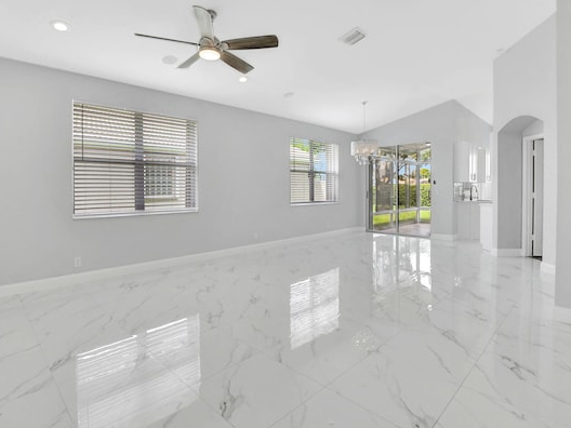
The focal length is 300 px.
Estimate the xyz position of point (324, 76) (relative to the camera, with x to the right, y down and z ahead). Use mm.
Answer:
(660, -2305, 5040)

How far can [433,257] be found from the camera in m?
5.50

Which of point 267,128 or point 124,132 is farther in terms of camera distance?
point 267,128

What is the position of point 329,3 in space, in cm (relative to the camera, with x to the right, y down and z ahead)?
(48, -228, 326)

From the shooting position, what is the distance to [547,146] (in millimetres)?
4401

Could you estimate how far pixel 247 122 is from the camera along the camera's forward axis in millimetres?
5980

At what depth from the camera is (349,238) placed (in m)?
7.58

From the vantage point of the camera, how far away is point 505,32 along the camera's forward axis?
14.4 feet

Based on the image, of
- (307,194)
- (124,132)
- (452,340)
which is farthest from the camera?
(307,194)

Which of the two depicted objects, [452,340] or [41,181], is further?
[41,181]

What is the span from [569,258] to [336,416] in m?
2.60

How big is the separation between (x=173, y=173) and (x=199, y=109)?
1.22 m

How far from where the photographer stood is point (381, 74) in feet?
17.2

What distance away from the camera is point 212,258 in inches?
214

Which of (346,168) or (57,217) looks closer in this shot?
(57,217)

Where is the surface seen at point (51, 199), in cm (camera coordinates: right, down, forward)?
(-300, -19, 384)

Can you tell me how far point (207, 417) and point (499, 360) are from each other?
1.96 meters

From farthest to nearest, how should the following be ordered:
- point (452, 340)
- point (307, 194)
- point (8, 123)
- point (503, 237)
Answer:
point (307, 194)
point (503, 237)
point (8, 123)
point (452, 340)

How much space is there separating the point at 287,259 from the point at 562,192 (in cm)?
374

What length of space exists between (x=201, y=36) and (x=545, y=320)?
13.5ft

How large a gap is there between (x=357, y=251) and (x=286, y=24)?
13.7ft

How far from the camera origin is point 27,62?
3636mm

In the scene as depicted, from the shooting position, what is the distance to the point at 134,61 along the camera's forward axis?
383cm
